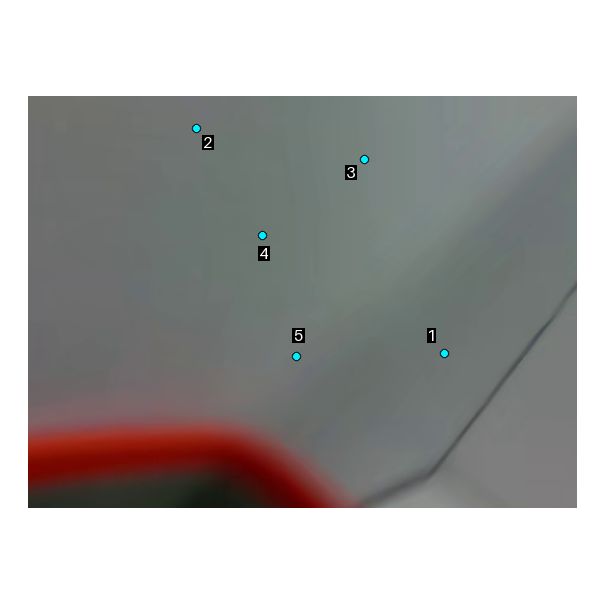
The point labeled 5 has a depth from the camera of 17.8 inches.
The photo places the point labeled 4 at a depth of 13.9 inches.
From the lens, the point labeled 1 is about 24.9 inches away.
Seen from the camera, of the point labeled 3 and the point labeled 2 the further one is the point labeled 3.
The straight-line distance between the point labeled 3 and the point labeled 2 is 4.5 inches.
